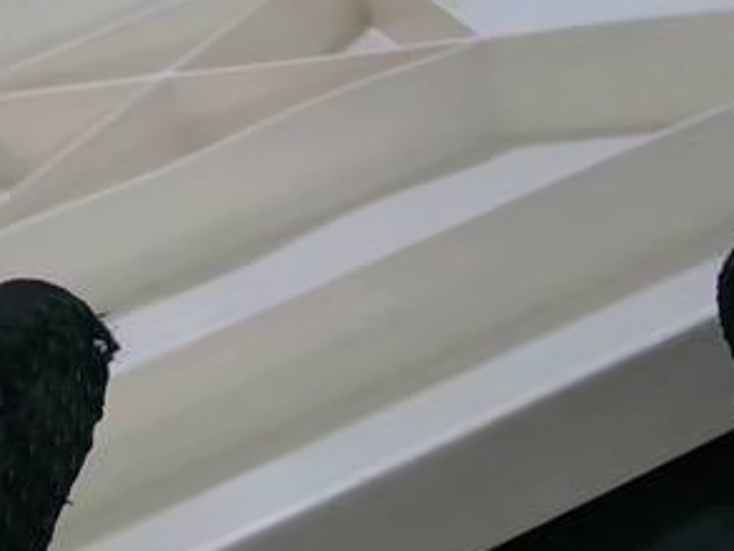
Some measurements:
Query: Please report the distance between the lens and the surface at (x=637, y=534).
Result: 0.17 meters.
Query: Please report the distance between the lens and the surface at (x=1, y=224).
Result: 0.23 meters.
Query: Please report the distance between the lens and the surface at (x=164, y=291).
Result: 0.22 meters.
